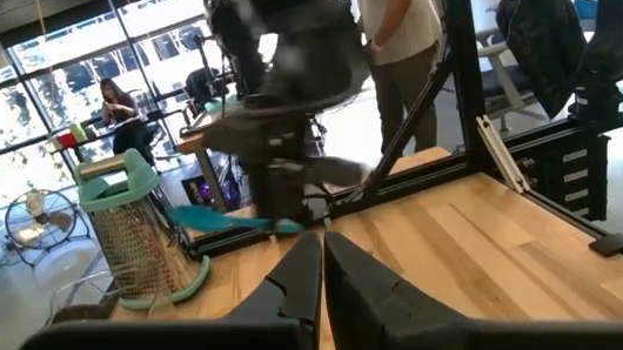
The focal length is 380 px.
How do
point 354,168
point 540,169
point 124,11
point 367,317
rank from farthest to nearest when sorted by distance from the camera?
point 124,11 → point 540,169 → point 354,168 → point 367,317

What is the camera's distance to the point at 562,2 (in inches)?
76.50

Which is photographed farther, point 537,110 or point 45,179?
point 45,179

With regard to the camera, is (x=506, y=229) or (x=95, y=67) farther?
(x=95, y=67)

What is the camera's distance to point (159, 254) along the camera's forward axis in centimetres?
59.7

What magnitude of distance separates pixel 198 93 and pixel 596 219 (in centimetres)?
322.0

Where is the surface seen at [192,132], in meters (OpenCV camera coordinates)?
(-0.656, -0.235, 2.060)

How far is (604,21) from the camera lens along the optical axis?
26.77 inches

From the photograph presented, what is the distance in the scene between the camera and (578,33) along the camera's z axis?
1.965m

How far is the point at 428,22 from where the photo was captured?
1.805m

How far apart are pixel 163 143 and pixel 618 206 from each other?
351.9 cm

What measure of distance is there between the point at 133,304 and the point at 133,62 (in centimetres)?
407.2

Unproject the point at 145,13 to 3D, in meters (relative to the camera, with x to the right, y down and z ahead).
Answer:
(-1.761, -1.711, 3.946)

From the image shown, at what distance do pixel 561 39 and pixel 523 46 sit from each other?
0.567 ft

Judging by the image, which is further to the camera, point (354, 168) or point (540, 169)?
point (540, 169)

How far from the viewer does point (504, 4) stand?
2152mm

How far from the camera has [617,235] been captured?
47.7cm

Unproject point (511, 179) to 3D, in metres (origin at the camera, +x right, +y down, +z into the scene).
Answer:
(0.332, 0.007, 0.650)

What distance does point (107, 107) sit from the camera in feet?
12.774

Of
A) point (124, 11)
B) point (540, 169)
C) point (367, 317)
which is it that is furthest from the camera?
point (124, 11)

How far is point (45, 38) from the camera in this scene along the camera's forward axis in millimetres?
3868

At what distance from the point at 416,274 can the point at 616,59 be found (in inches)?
20.93

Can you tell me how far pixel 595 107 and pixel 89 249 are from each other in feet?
11.545
